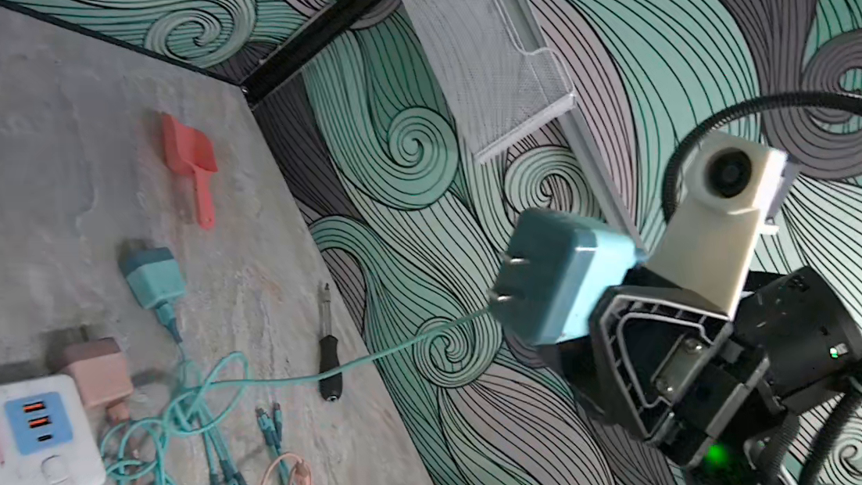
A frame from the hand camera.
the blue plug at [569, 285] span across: 39 millimeters.
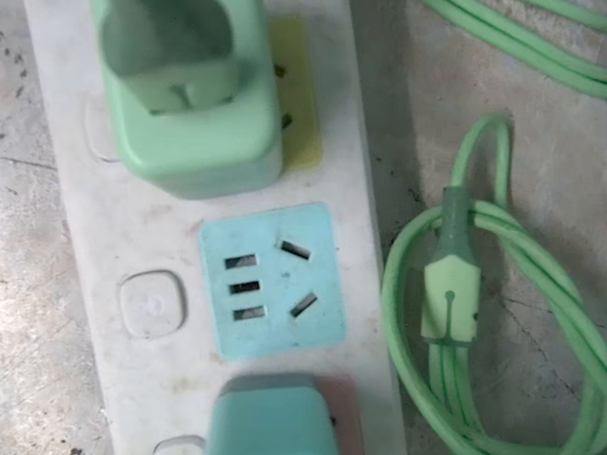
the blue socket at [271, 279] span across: 33 millimeters.
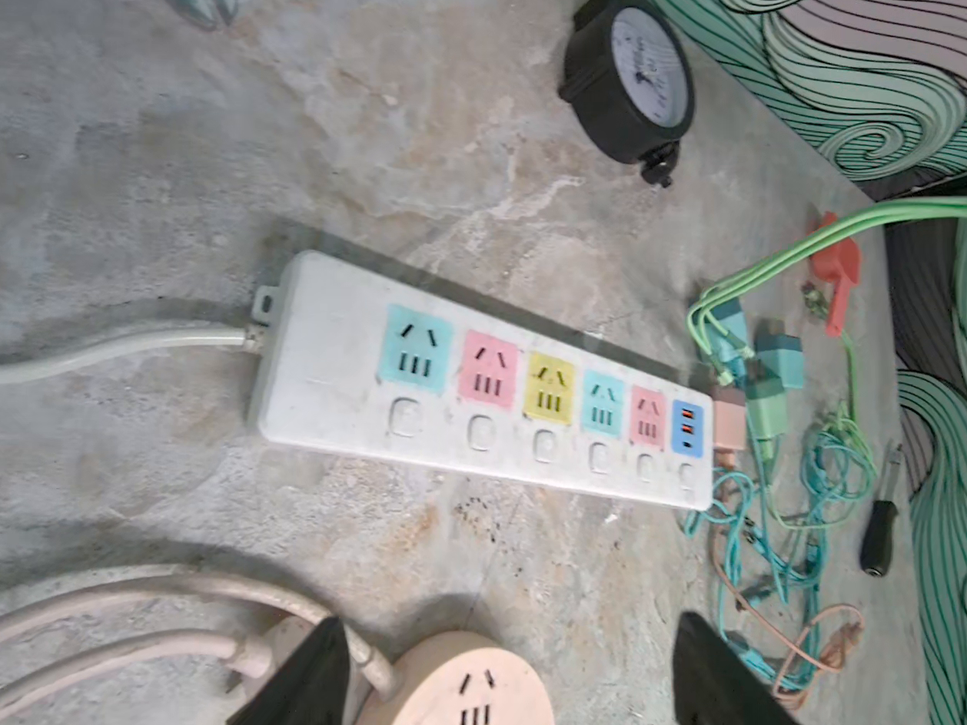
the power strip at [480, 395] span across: 76 millimeters.
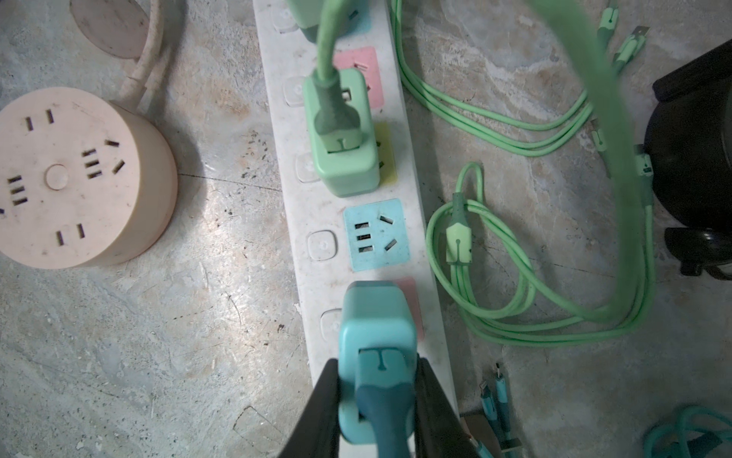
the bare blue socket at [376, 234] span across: 33 millimeters.
